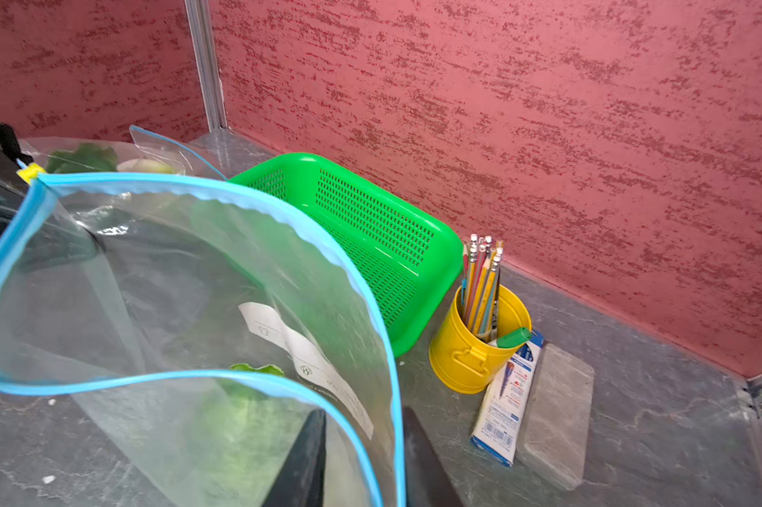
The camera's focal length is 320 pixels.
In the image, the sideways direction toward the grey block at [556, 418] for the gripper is right.
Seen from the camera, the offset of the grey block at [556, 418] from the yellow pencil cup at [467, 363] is 4 inches right, 3 inches down and 0 inches forward.
